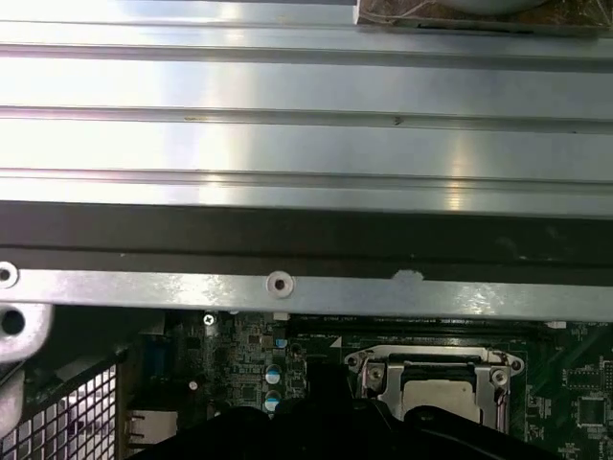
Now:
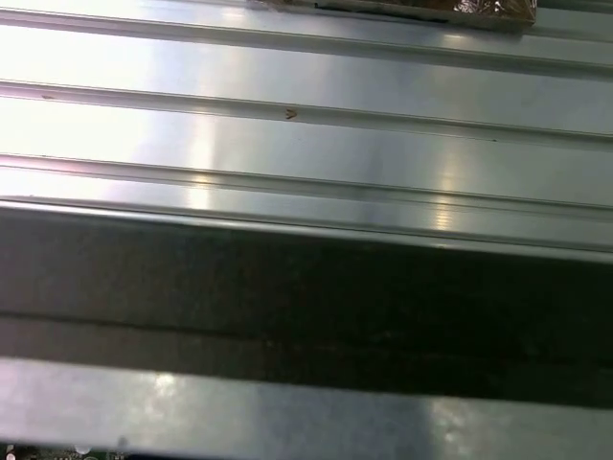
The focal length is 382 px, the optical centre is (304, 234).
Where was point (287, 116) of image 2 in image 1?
[396, 122]
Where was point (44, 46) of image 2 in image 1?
[187, 75]
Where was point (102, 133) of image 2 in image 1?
[241, 148]
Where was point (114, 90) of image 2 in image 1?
[250, 110]
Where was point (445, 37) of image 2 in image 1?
[531, 46]
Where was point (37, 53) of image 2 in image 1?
[182, 82]
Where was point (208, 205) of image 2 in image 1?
[338, 204]
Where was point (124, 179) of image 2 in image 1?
[264, 186]
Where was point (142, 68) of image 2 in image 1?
[272, 89]
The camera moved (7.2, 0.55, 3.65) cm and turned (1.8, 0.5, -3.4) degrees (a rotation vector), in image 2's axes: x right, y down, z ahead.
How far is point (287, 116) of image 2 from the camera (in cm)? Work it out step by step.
In image 1: (396, 122)
Lens distortion: small
Corrected for the turn = (396, 122) rotated by (-1.8, -0.5, 3.4) degrees = (398, 141)
Shift in x = 398 - 287 = 111 px
Pixels from centre = 398 - 304 = 94 px
Depth = (focal length · move right - pixels from centre · move ahead) / shift = (382 · 7.2 - 94 · 3.65) / 111 = (2750.4 - 343.1) / 111 = 2407.3 / 111 = 21.7 cm
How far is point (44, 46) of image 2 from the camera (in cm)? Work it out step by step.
In image 1: (187, 75)
Lens distortion: small
Corrected for the turn = (187, 75) rotated by (-1.8, -0.5, 3.4) degrees = (194, 82)
Shift in x = 194 - 44 = 150 px
Pixels from centre = 194 - 304 = -110 px
Depth = (focal length · move right - pixels from centre · move ahead) / shift = (382 · 7.2 - (-110) · 3.65) / 150 = (2750.4 - (-401.5)) / 150 = 3151.9 / 150 = 21.0 cm
